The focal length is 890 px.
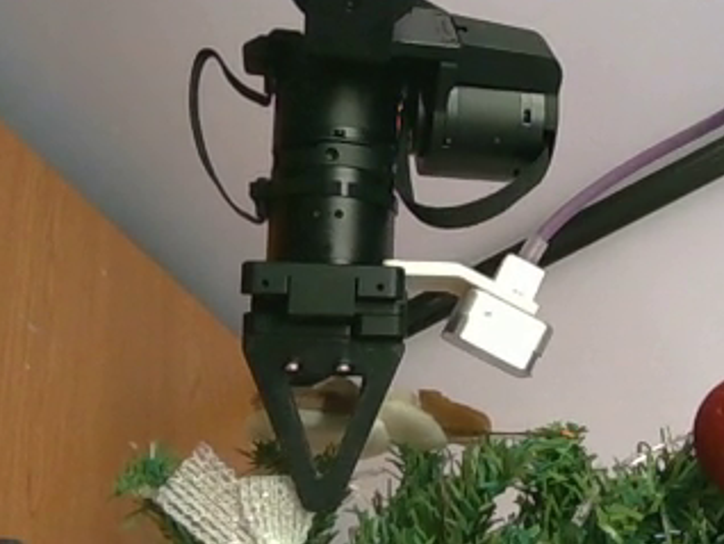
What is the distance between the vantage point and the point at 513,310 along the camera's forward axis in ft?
1.250

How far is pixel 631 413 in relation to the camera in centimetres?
84.2

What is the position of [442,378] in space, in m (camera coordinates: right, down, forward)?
(0.091, 0.119, 0.988)

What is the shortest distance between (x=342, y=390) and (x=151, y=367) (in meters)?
0.404

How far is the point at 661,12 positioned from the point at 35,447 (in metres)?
0.653

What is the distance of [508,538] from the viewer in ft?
1.099

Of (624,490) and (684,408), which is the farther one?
(684,408)

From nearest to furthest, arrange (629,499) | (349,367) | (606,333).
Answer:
(629,499) < (349,367) < (606,333)

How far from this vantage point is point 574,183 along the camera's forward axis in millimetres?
957

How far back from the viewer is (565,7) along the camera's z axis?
81.0 centimetres

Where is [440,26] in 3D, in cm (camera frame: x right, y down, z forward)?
(3.5, -10.9, 39.5)

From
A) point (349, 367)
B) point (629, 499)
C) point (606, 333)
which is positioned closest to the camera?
point (629, 499)

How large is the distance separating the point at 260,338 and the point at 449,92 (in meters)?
0.133

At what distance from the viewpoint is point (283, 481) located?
0.395 metres

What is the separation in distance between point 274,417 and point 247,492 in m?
0.035

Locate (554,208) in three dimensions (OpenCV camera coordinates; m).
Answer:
(0.214, -0.071, 0.977)

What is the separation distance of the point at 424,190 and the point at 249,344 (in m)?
0.581

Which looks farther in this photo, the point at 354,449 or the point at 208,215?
the point at 208,215

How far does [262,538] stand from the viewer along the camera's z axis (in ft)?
1.274

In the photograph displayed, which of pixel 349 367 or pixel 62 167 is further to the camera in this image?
pixel 62 167

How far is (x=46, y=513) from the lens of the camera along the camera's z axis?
1.892 ft

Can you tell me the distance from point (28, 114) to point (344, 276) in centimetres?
54.8

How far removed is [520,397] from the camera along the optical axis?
36.25 inches
